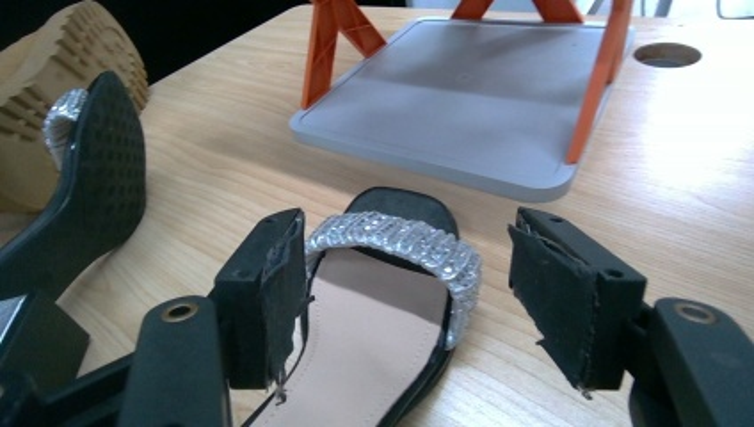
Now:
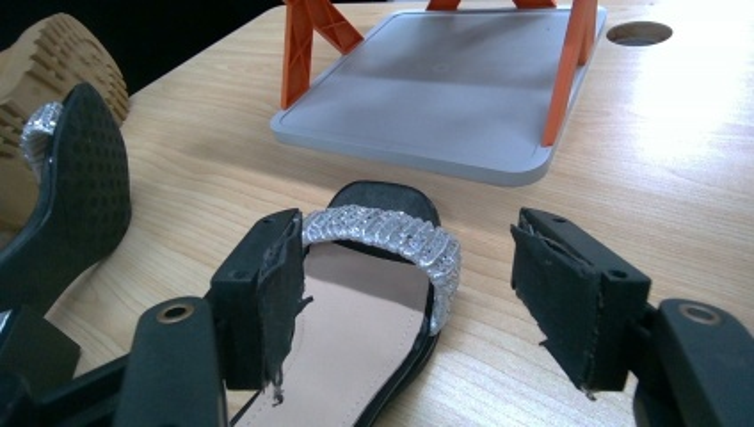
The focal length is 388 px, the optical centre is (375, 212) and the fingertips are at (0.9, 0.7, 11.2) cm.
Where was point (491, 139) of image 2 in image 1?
[513, 153]
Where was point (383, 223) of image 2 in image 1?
[404, 232]
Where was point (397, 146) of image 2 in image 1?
[417, 154]
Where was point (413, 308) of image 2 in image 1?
[430, 321]
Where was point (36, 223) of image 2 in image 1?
[54, 208]
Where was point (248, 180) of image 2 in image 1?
[264, 178]
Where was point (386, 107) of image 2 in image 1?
[408, 113]
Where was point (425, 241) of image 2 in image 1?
[448, 253]
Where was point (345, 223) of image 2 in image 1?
[366, 230]
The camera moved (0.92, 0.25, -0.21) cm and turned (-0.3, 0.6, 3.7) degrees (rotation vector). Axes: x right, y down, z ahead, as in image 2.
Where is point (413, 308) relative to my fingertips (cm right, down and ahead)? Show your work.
Match in image 1: (430, 321)
Lens distortion: small
Corrected for the turn = (430, 321) rotated by (0.3, -0.6, -3.7) degrees = (433, 315)
Parallax in x = 433 − 413 = 20 px
Pixels from centre = 433 − 375 = 58 px
Depth = (focal length × move right − pixels from centre × move ahead) / parallax = (388 × 0.92 − 58 × (-0.21)) / 20 = (356.96 − (-12.18)) / 20 = 369.14 / 20 = 18.5 cm
Right of the camera = (x − centre x) × depth / focal length = (413 − 375) × 18.5 / 388 = 1.8 cm
Down from the camera = (y − centre y) × depth / focal length = (308 − 212) × 18.5 / 388 = 4.6 cm
Offset = (right, down, depth) − fingertips = (1.8, 4.6, 18.5) − (0.9, 0.7, 11.2) = (0.9, 3.9, 7.3) cm
Between the fingers? no
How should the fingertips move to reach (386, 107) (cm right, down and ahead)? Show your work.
Match in image 1: (408, 113)
Lens distortion: small
Corrected for the turn = (408, 113) rotated by (0.3, -0.6, -3.7) degrees = (397, 109)
Parallax in x = 397 − 386 = 11 px
Pixels from centre = 397 − 375 = 22 px
Depth = (focal length × move right − pixels from centre × move ahead) / parallax = (388 × 0.92 − 22 × (-0.21)) / 11 = (356.96 − (-4.62)) / 11 = 361.58 / 11 = 32.9 cm
Right of the camera = (x − centre x) × depth / focal length = (386 − 375) × 32.9 / 388 = 0.9 cm
Down from the camera = (y − centre y) × depth / focal length = (107 − 212) × 32.9 / 388 = -8.9 cm
Offset = (right, down, depth) − fingertips = (0.9, -8.9, 32.9) − (0.9, 0.7, 11.2) = (0.0, -9.6, 21.7) cm
Between the fingers? no
